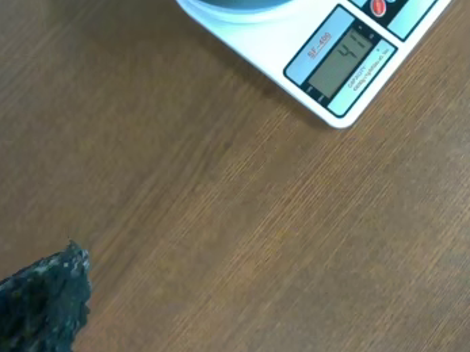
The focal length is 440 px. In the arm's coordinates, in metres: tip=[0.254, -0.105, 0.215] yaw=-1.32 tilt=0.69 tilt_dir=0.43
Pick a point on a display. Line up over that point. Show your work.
Display: at (354, 48)
Spot straight below the gripper: (343, 243)
Error right in the picture ≈ 0.011 m
Error up in the picture ≈ 0.139 m
Picture right, in the arm's axes = (cos(yaw), sin(yaw)) = (cos(-1.32), sin(-1.32)) = (0.248, -0.969)
Picture up, in the arm's axes = (-sin(yaw), cos(yaw)) = (0.969, 0.248)
Move = error right · picture right + error up · picture up = 0.011 · (0.248, -0.969) + 0.139 · (0.969, 0.248) = (0.137, 0.024) m
Goal = tip + move = (0.254, -0.105) + (0.137, 0.024) = (0.391, -0.081) m
Length of the move = √(0.137² + 0.024²) = 0.139 m
Lined up before moving (within 0.02 m)? 0.139 ≥ 0.02, so no
